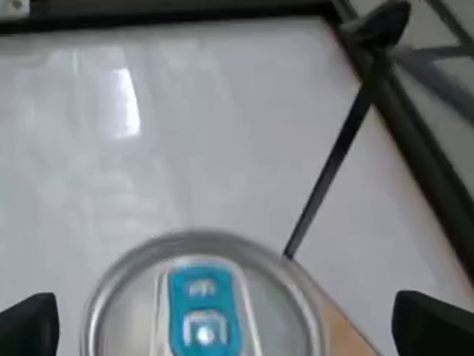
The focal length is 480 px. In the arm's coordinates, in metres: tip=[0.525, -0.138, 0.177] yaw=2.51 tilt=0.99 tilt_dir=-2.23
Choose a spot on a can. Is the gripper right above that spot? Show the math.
Can: at (205, 341)
Spot straight below the gripper: (226, 323)
Offset right in the picture: about -0.005 m
Offset up in the picture: about -0.008 m
Picture right, in the arm's axes = (cos(yaw), sin(yaw)) = (cos(2.51), sin(2.51)) = (-0.807, 0.590)
Picture up, in the arm's axes = (-sin(yaw), cos(yaw)) = (-0.590, -0.807)
Move = offset right * picture right + offset up * picture up = -0.005 * (-0.807, 0.590) + (-0.008) * (-0.590, -0.807) = (0.009, 0.004) m
Goal = tip + move = (0.525, -0.138) + (0.009, 0.004) = (0.534, -0.134) m
Length of the move = sqrt(0.009^2 + 0.004^2) = 0.010 m
Lined up (within 0.02 m)? 0.010 < 0.02, so yes
